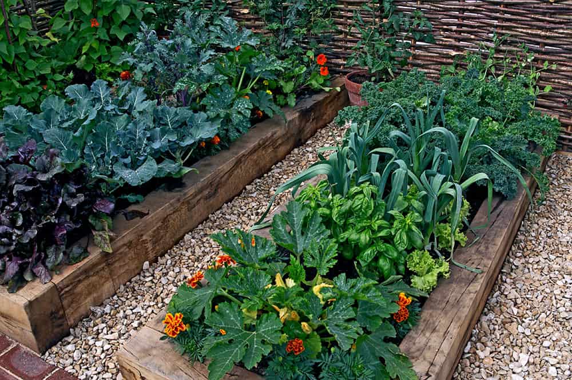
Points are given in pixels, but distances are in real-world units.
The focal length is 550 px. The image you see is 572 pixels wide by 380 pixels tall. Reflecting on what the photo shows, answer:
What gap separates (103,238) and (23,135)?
0.83 meters

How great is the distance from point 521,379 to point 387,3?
296cm

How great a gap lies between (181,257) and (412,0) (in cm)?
271

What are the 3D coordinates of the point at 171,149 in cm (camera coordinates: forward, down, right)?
(317, -24, -66)

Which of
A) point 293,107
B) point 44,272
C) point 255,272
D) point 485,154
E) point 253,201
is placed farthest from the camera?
point 293,107

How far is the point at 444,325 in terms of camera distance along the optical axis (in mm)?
2102

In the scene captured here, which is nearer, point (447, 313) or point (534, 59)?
point (447, 313)

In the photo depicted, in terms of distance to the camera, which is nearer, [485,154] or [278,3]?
[485,154]

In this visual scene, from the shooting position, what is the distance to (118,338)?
255 centimetres

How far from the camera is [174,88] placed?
3418 millimetres

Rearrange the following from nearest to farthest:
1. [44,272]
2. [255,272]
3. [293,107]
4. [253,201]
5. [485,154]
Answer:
[255,272]
[44,272]
[485,154]
[253,201]
[293,107]

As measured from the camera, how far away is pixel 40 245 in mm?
2506

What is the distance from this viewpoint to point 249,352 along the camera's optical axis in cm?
175

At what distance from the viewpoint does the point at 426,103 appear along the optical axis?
312 cm

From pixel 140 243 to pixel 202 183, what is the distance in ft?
1.77

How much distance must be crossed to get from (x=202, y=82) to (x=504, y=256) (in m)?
2.09

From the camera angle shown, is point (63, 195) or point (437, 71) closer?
point (63, 195)

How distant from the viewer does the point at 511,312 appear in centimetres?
263

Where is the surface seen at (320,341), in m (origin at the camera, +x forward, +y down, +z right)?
(1.88, 0.52, 0.12)

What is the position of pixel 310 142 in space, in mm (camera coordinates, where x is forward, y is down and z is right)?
(4199, -366, 191)

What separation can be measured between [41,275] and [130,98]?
1.30 meters

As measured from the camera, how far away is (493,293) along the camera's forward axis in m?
2.74

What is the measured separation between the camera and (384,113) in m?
2.67
